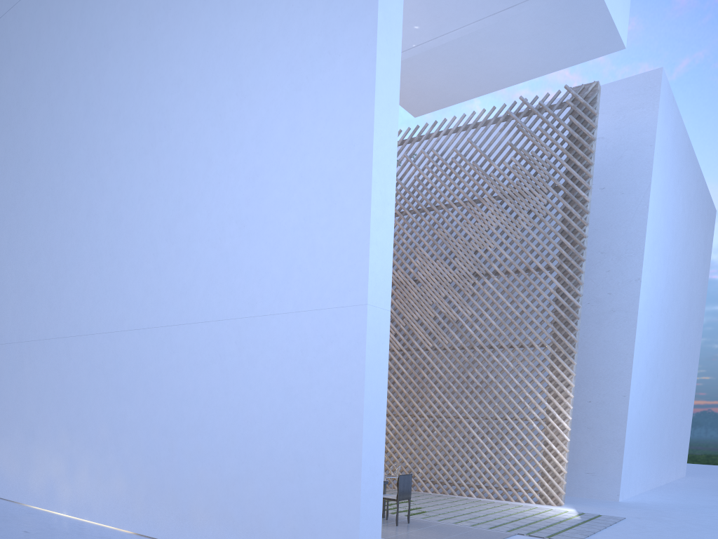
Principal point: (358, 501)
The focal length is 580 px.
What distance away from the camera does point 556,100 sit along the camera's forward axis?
6.73 metres

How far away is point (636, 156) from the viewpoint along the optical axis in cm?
629

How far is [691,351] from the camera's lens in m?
9.62

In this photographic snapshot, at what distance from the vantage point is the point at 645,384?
713 cm

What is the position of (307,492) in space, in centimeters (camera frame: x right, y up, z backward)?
(-27, 5, -302)

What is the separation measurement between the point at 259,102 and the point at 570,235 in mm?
3925

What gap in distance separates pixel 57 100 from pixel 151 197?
4.66 ft

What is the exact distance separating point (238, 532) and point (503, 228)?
4697 millimetres

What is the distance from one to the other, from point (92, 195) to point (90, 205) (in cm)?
7

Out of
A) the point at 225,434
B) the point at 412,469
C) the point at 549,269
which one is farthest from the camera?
the point at 412,469

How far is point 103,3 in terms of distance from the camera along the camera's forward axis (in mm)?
3691

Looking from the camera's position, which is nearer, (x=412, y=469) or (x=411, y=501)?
(x=411, y=501)

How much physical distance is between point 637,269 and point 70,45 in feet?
18.5

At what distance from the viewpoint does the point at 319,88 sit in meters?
2.73

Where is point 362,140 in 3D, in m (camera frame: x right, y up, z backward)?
(0.02, 1.64, -2.62)

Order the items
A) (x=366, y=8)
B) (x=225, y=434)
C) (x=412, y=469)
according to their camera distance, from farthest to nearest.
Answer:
(x=412, y=469)
(x=225, y=434)
(x=366, y=8)

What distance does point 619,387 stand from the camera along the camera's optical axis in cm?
661

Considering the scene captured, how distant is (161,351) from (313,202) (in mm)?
1431

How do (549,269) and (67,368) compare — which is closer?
(67,368)

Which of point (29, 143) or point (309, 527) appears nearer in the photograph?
point (309, 527)

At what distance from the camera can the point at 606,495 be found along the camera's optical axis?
268 inches

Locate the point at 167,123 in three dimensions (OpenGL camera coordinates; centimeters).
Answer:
(-114, 224, -342)

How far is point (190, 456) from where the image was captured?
3.59 metres
